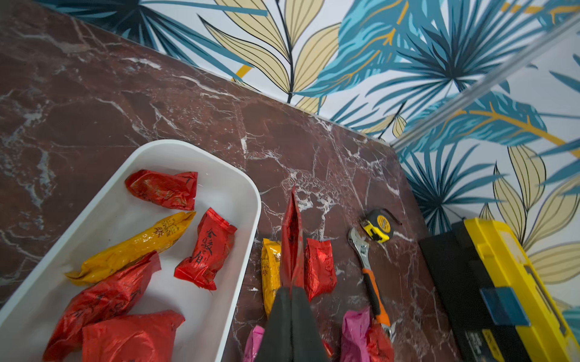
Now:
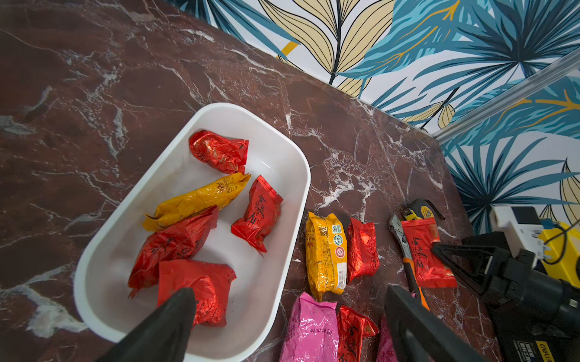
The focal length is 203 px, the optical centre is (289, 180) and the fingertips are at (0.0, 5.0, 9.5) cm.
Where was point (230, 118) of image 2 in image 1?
[174, 153]
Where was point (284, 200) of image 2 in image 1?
[238, 230]
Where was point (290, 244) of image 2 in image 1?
[237, 280]
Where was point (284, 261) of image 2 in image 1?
[231, 300]
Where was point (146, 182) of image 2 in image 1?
[72, 234]
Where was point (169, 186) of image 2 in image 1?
[106, 231]
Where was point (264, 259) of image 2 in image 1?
[214, 297]
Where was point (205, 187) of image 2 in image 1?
[140, 234]
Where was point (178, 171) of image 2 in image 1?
[116, 214]
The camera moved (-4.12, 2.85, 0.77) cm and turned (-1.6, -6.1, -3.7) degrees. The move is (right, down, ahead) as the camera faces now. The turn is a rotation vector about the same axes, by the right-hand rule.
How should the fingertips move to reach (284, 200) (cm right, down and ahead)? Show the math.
In image 1: (238, 230)
Lens distortion: small
Corrected for the turn = (238, 230) rotated by (1.6, 6.1, 3.7) degrees = (258, 220)
Disparity in x = 258 - 284 = -26 px
Pixels from centre = 258 - 289 = -31 px
Depth = (focal length × move right - pixels from centre × move ahead) / disparity = (203 × (-4.12) - (-31) × 0.77) / (-26) = (-836.36 - (-23.87)) / (-26) = -812.49 / (-26) = 31.2 cm
Right of the camera = (x - centre x) × depth / focal length = (284 - 289) × 31.2 / 203 = -0.8 cm
Down from the camera = (y - centre y) × depth / focal length = (200 - 180) × 31.2 / 203 = 3.1 cm
From the fingertips = (right, down, depth) - fingertips = (-0.8, 3.1, 31.2) - (0.0, 5.0, 9.5) = (-0.8, -1.9, 21.7) cm
Between the fingers? no
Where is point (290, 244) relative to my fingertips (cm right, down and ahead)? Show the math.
In image 1: (237, 280)
Lens distortion: small
Corrected for the turn = (237, 280) rotated by (1.6, 6.1, 3.7) degrees = (254, 268)
Disparity in x = 254 - 290 = -36 px
Pixels from centre = 254 - 289 = -35 px
Depth = (focal length × move right - pixels from centre × move ahead) / disparity = (203 × (-4.12) - (-35) × 0.77) / (-36) = (-836.36 - (-26.95)) / (-36) = -809.41 / (-36) = 22.5 cm
Right of the camera ≈ 0.1 cm
Down from the camera ≈ 6.7 cm
From the fingertips = (right, down, depth) - fingertips = (0.1, 6.7, 22.5) - (0.0, 5.0, 9.5) = (0.1, 1.7, 13.0) cm
Between the fingers? no
